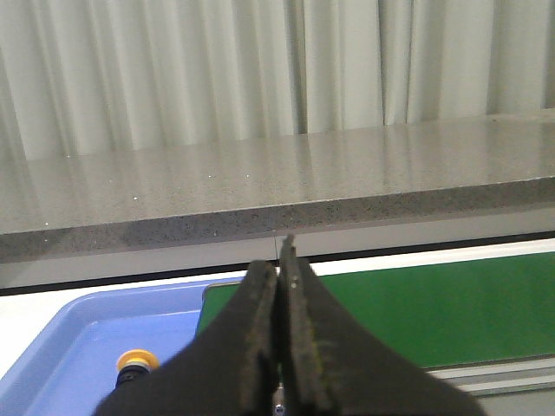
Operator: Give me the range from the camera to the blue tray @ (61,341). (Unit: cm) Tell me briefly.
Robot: The blue tray @ (61,341) lies at roughly 47.3cm from the camera.
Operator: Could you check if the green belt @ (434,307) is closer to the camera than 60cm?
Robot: Yes.
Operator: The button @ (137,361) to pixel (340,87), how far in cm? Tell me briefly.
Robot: The distance of the button @ (137,361) from pixel (340,87) is about 100.5cm.
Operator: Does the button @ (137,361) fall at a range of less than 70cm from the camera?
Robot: Yes.
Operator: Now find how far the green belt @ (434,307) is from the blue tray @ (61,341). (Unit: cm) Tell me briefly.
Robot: The distance from the blue tray @ (61,341) to the green belt @ (434,307) is 39.4cm.
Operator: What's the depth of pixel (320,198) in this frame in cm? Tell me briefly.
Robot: The depth of pixel (320,198) is 62.2cm.
